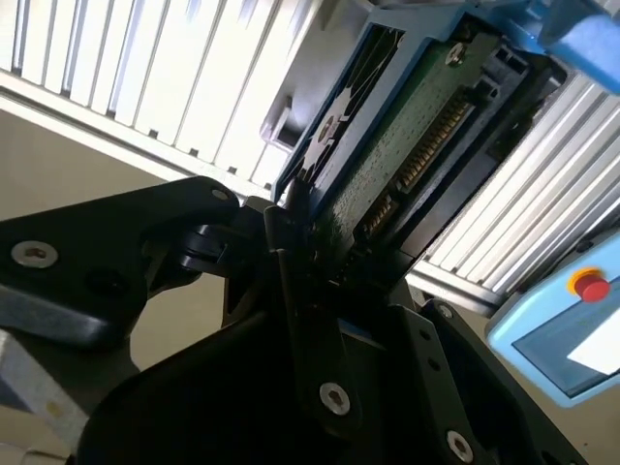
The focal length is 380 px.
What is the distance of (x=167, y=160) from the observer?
0.376 metres

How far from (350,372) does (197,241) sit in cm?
5.2

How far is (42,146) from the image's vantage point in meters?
1.173

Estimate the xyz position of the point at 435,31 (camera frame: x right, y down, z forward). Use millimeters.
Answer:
(32, -52, 96)

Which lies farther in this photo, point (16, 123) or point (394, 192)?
point (16, 123)

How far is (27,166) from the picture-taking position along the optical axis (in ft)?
3.965

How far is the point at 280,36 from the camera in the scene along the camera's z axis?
0.320 m

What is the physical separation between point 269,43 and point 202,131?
0.101 meters

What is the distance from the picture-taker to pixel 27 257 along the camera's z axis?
6.4 cm

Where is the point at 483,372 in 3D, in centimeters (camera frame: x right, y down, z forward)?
(4.3, 3.4, 9.4)

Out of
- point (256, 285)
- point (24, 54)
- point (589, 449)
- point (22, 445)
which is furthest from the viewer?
point (589, 449)

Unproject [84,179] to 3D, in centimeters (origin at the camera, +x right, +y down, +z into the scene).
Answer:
(-73.7, -18.3, 123.7)

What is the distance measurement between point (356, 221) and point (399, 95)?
38 millimetres

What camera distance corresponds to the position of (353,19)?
12.10 inches

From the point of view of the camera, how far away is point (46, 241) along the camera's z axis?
0.224 ft

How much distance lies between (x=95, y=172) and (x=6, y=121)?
27.1cm

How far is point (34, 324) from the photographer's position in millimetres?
60

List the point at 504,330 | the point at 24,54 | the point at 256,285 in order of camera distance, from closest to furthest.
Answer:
the point at 256,285, the point at 24,54, the point at 504,330

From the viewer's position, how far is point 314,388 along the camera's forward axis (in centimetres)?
6.4

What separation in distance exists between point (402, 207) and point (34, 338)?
0.079m

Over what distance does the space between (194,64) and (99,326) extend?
0.322 m

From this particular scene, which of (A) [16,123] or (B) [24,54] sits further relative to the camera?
(A) [16,123]

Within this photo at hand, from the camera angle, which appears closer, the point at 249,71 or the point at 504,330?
the point at 249,71
